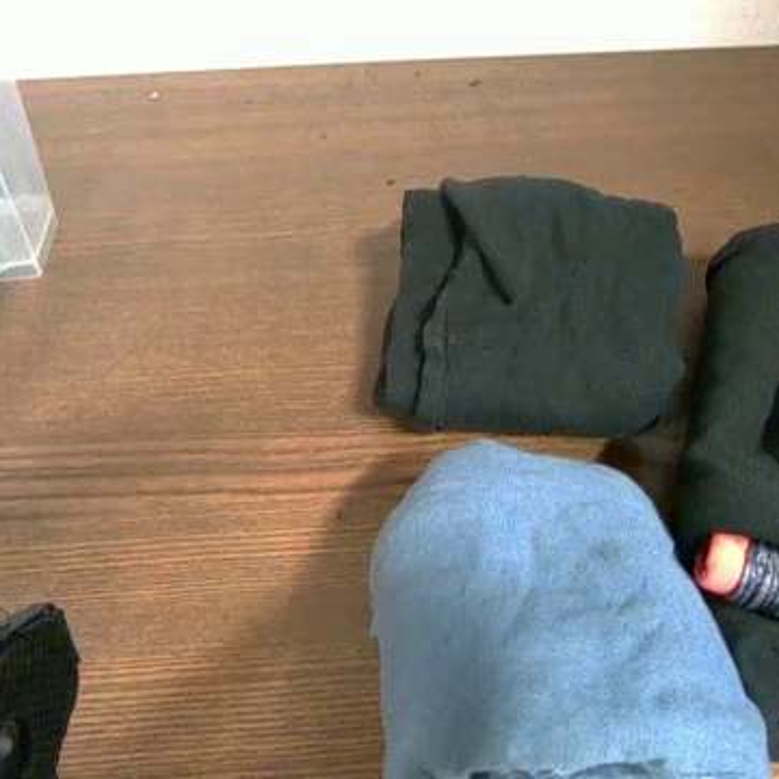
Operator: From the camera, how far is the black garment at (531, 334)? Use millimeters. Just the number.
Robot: 276
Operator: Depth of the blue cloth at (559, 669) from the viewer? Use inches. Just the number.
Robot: 6.1
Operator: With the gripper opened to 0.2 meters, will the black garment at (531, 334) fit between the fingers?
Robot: Yes.
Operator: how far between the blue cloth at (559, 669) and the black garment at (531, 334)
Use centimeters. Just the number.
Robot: 14.8
